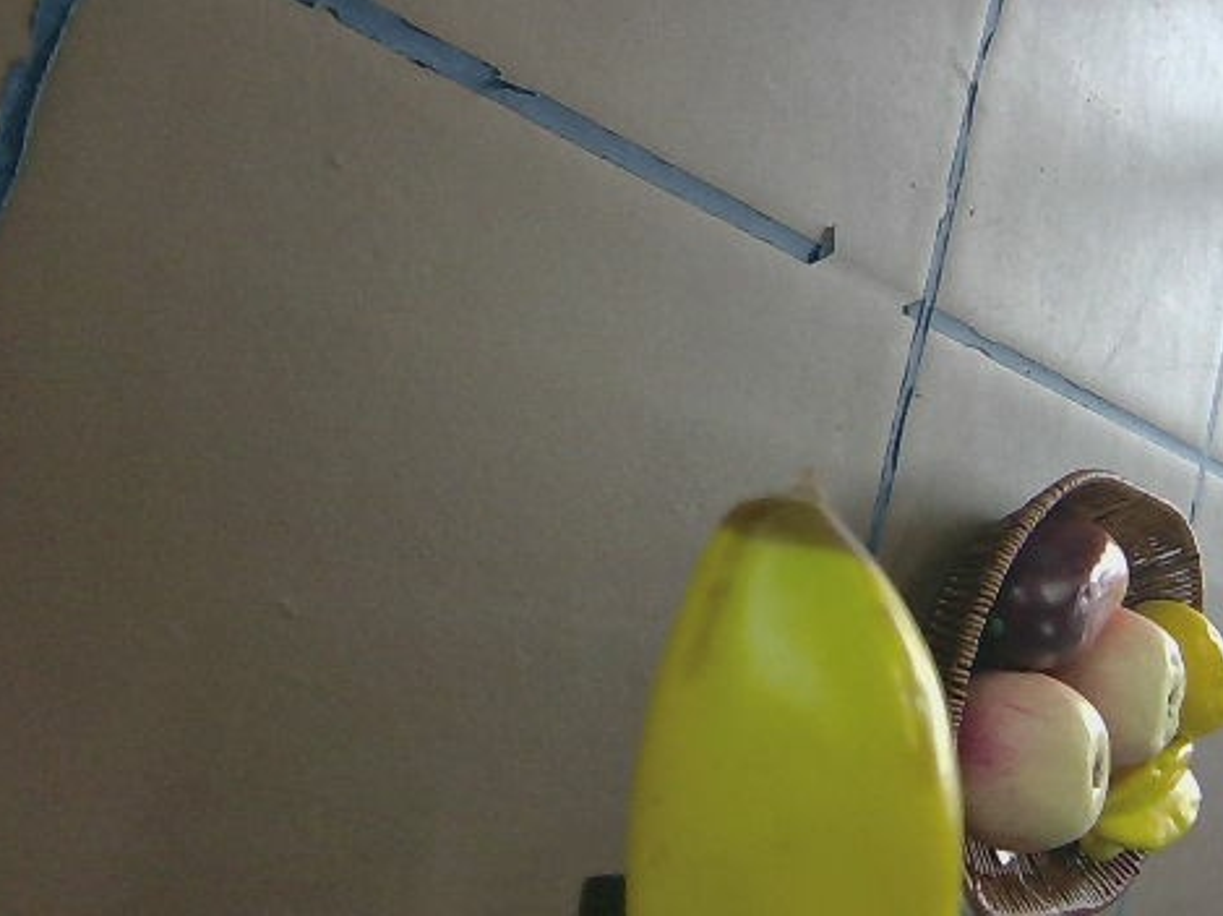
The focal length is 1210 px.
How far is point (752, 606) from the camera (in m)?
0.139
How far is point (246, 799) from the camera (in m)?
0.335
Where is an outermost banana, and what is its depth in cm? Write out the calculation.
Location: (799, 765)
Edges: (653, 699), (940, 699)
Span in the image = 940 - 653 = 287 px
Real span: about 3.3 cm
Depth = focal length * real span / span in the image = 1210 * 3.3 / 287 = 13.9 cm
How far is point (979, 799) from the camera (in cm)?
55.0
